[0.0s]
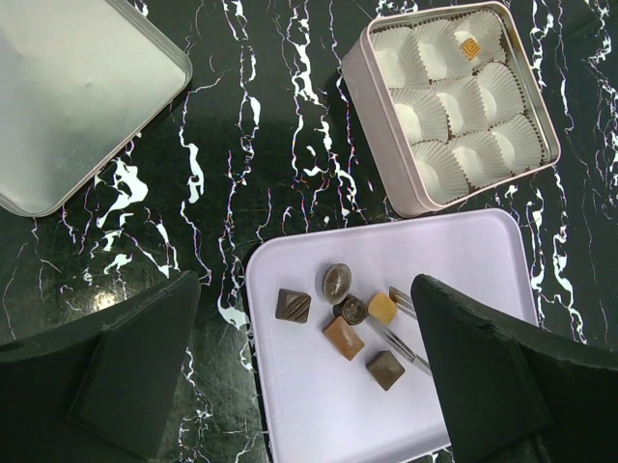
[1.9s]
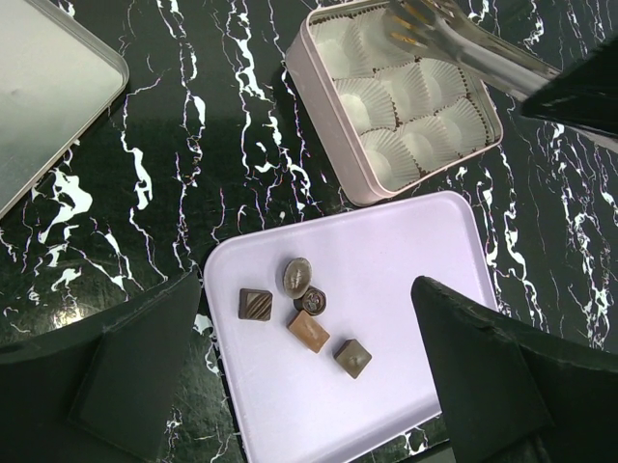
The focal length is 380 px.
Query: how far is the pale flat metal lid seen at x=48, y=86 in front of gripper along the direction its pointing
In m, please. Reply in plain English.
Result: Around 0.197 m to go.
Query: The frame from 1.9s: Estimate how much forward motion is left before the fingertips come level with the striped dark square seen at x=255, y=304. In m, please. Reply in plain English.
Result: Something like 0.080 m.
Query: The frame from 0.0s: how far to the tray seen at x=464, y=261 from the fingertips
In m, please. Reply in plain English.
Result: 0.299 m in a straight line.
